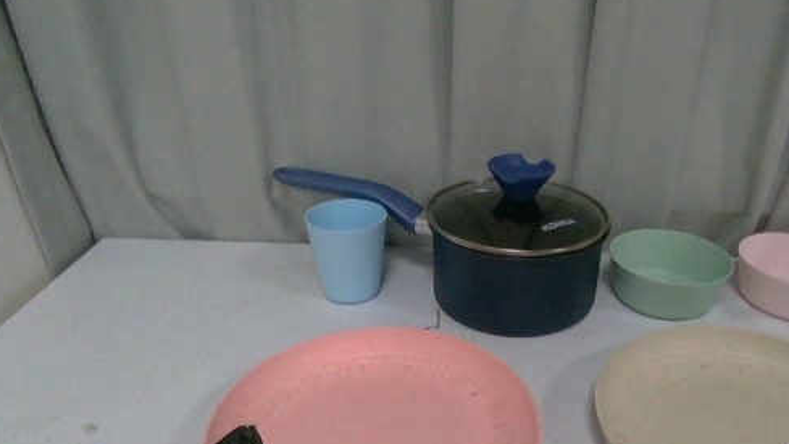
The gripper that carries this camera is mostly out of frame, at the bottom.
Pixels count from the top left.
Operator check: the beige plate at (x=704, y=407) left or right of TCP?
Right, as far as I can tell.
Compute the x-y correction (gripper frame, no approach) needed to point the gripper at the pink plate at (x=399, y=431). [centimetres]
Go 5 centimetres left and 25 centimetres down.
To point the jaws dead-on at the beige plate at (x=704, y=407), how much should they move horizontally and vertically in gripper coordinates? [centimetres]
Move 18 centimetres right and 25 centimetres down.
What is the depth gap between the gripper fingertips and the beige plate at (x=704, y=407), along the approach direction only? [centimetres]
31 centimetres forward.
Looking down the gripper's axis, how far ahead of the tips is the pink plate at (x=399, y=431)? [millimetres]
279 millimetres or so.
